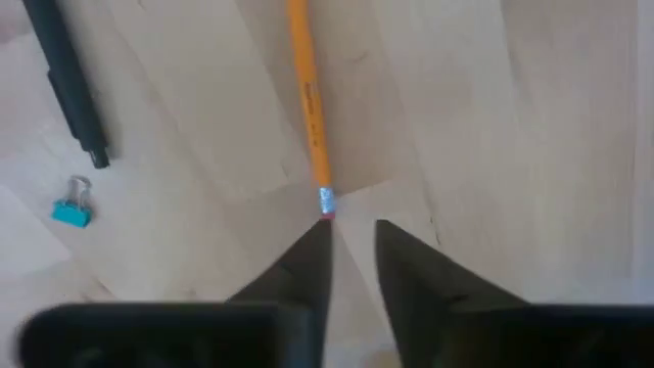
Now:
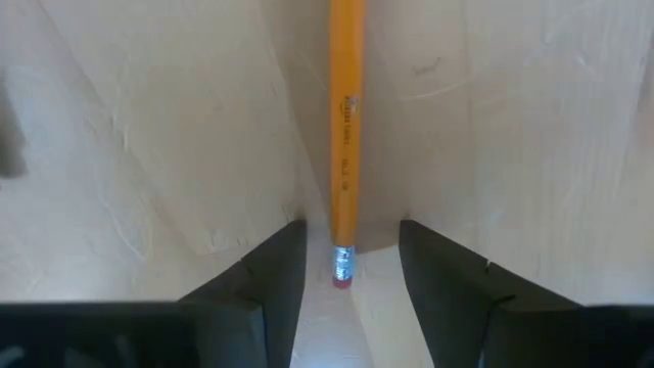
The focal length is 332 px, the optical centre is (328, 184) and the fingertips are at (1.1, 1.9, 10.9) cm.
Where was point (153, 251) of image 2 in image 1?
[205, 204]
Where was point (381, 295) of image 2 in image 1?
[359, 226]
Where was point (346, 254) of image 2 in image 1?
[326, 193]
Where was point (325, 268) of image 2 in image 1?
[316, 207]
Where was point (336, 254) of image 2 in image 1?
[320, 193]
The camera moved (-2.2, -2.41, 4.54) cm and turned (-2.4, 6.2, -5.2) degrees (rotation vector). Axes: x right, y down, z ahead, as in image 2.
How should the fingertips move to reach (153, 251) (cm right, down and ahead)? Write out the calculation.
Same point in image 1: (205, 204)
Lens distortion: small
With the camera's turn undone = (205, 204) rotated by (2.4, -6.2, 5.2) degrees = (162, 177)
Disparity in y = 177 − 251 = -74 px
Pixels from centre = 177 − 184 = -7 px
Depth = (focal length × move down − pixels from centre × move ahead) / disparity = (332 × (-2.41) − (-7) × 4.54) / (-74) = (-800.12 − (-31.78)) / (-74) = -768.34 / (-74) = 10.4 cm
Right of the camera = (x − centre x) × depth / focal length = (153 − 328) × 10.4 / 332 = -5.5 cm
Down from the camera = (y − centre y) × depth / focal length = (251 − 184) × 10.4 / 332 = 2.1 cm
From the fingertips = (right, down, depth) − fingertips = (-5.5, 2.1, 10.4) − (1.1, 1.9, 10.9) = (-6.6, 0.2, -0.5) cm
Between the fingers? no
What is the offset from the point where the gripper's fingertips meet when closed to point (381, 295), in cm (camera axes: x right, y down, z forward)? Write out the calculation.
Same point in image 1: (359, 226)
Lens distortion: small
With the camera's turn undone = (359, 226) rotated by (2.4, -6.2, 5.2) degrees = (320, 213)
Disparity in y = 213 − 295 = -82 px
Pixels from centre = 213 − 184 = 29 px
Depth = (focal length × move down − pixels from centre × move ahead) / disparity = (332 × (-2.41) − 29 × 4.54) / (-82) = (-800.12 − 131.66) / (-82) = -931.78 / (-82) = 11.4 cm
Right of the camera = (x − centre x) × depth / focal length = (381 − 328) × 11.4 / 332 = 1.8 cm
Down from the camera = (y − centre y) × depth / focal length = (295 − 184) × 11.4 / 332 = 3.8 cm
From the fingertips = (right, down, depth) − fingertips = (1.8, 3.8, 11.4) − (1.1, 1.9, 10.9) = (0.7, 1.9, 0.5) cm
Between the fingers? no
